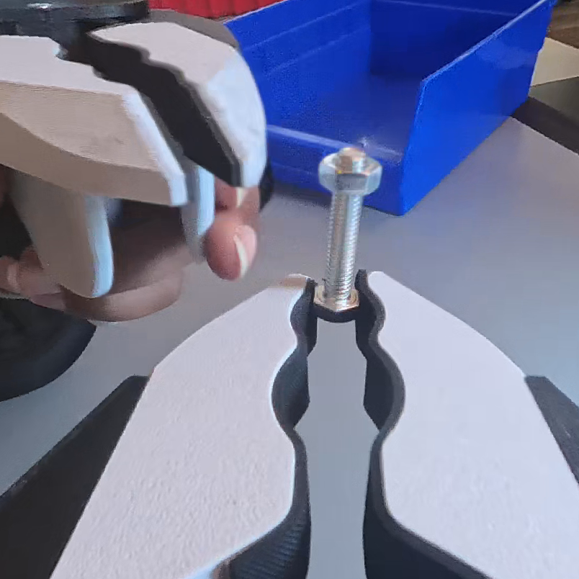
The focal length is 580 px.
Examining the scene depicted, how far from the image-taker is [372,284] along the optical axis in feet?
0.39

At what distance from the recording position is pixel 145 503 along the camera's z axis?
74 mm

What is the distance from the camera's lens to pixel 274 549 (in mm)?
69

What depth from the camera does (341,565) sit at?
226 millimetres

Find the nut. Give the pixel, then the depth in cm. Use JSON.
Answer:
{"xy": [349, 167], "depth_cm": 10.5}

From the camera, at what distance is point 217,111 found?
0.12 meters

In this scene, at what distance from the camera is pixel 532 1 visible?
1.760 ft

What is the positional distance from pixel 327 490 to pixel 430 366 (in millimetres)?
177

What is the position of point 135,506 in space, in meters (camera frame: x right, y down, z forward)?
(-0.019, 0.028, 0.074)

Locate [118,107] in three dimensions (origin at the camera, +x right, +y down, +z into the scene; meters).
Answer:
(-0.030, -0.032, 0.110)

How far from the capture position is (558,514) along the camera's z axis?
0.07 meters

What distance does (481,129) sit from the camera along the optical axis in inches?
19.64

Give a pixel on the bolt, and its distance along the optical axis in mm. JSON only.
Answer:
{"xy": [340, 237], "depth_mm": 112}
